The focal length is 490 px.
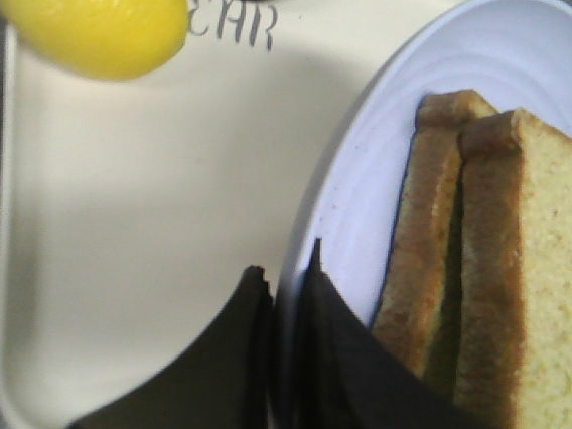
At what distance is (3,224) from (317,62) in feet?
0.68

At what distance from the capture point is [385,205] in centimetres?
17.1

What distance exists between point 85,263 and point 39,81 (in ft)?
0.27

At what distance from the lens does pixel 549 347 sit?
14.7 cm

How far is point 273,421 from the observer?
0.359ft

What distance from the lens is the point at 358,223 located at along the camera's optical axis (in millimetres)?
161

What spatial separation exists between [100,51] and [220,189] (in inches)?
3.62

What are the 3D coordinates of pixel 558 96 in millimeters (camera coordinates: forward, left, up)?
(213, -118, 52)

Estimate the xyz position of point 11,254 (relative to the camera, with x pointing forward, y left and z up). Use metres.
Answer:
(0.195, 0.106, -0.015)

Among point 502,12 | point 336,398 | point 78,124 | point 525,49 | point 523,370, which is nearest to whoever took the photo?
point 336,398

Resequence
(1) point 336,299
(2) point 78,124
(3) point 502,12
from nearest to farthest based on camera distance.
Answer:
(1) point 336,299, (3) point 502,12, (2) point 78,124

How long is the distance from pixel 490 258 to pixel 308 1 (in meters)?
0.23

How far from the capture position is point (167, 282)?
235 millimetres

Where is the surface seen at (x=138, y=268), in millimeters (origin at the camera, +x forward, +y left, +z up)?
(229, 68, -25)

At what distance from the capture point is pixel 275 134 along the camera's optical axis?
29.0 cm

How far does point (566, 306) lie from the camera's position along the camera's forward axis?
154 millimetres

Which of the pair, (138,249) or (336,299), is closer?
(336,299)

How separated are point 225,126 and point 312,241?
6.64 inches

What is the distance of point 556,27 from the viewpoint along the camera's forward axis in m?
0.18

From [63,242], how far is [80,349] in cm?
4.5

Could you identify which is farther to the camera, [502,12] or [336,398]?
[502,12]

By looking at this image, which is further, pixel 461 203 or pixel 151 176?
pixel 151 176

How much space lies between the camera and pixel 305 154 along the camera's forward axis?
0.985 ft
